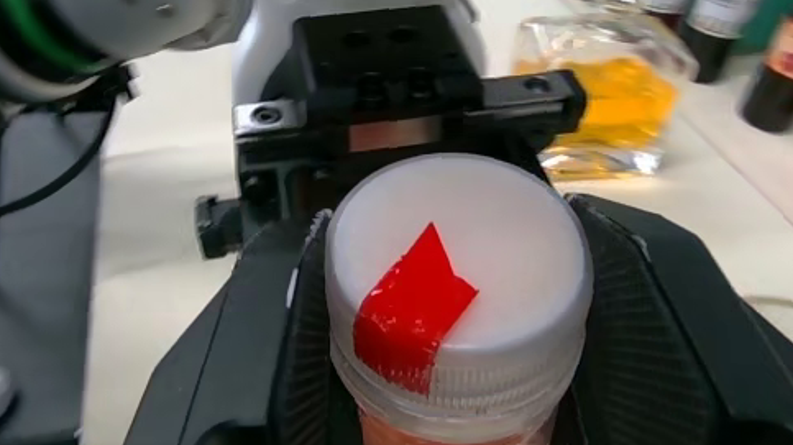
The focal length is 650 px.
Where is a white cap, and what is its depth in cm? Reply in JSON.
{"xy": [499, 373], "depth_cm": 7.4}
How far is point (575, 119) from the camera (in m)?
0.139
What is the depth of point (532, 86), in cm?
13.9
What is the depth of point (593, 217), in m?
0.083
